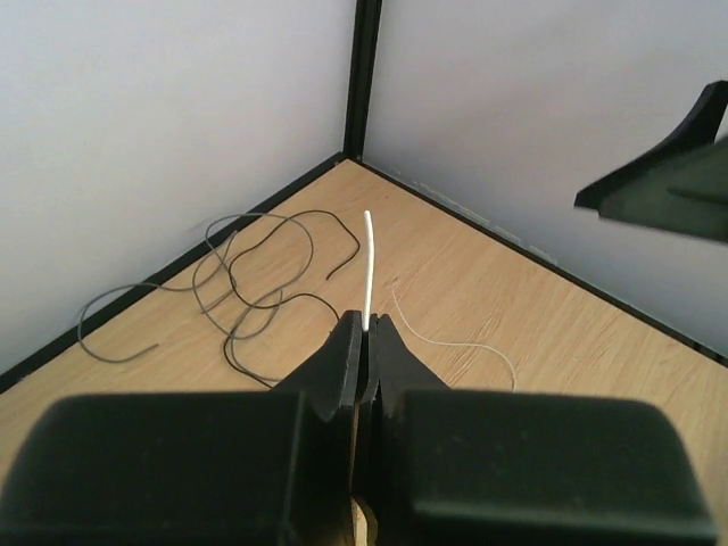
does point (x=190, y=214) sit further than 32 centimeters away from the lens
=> yes
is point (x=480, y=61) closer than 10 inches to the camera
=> no
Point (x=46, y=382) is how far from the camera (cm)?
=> 48.5 centimeters
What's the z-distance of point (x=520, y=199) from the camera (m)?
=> 0.721 meters
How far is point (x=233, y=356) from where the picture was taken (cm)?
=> 52.9 centimeters
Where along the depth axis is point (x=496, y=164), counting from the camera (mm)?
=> 711 millimeters
